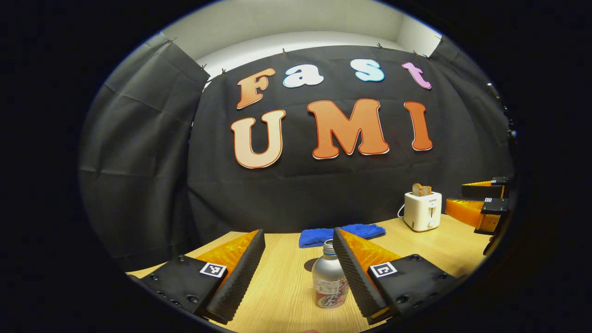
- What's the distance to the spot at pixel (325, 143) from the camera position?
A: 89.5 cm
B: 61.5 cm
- B
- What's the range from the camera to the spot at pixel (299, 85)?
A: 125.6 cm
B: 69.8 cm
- B
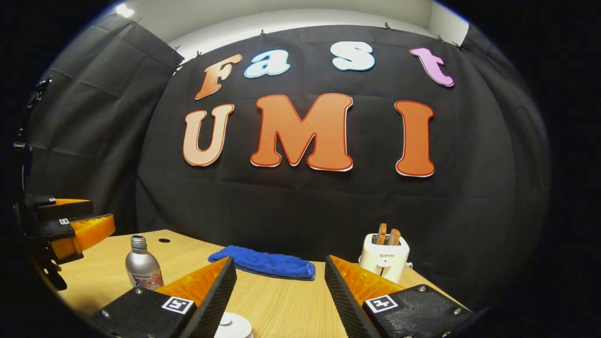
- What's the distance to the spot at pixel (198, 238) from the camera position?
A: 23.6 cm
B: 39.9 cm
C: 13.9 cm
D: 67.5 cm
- D
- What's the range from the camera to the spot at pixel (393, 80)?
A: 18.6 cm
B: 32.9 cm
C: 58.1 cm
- C
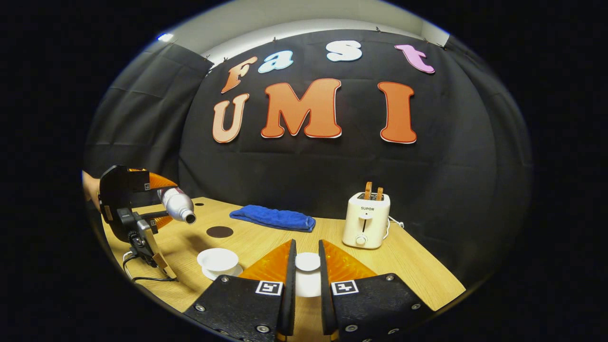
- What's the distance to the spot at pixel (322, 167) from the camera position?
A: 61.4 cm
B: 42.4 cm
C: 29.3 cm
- A
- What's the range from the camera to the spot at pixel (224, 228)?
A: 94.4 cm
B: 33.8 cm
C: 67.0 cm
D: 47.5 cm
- D
